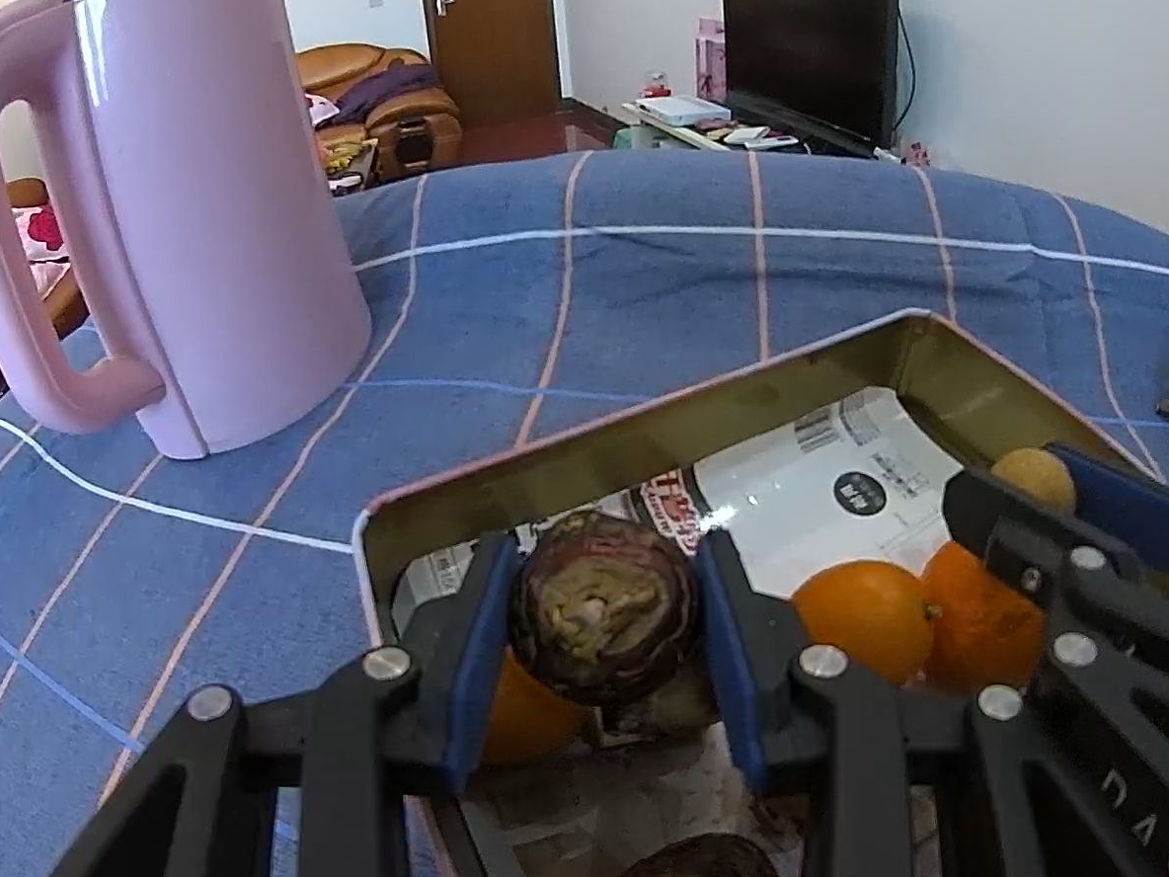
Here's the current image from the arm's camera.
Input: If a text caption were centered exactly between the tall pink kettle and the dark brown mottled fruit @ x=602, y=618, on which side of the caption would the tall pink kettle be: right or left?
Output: left
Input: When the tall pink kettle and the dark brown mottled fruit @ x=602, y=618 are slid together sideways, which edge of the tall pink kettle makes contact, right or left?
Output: right
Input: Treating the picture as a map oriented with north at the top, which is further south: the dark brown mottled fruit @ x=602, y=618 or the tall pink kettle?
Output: the dark brown mottled fruit
